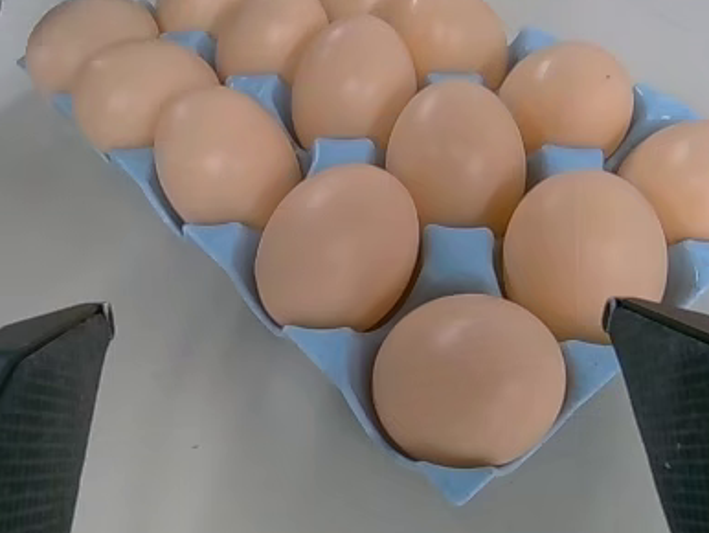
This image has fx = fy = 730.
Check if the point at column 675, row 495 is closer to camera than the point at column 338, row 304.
Yes
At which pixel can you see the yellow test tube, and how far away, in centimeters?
There isn't a yellow test tube in this view.
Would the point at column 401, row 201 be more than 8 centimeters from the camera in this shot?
Yes
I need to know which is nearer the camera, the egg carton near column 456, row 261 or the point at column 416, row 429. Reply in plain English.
It looks like the point at column 416, row 429 is nearer.
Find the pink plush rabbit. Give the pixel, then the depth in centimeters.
I can't see the pink plush rabbit here.
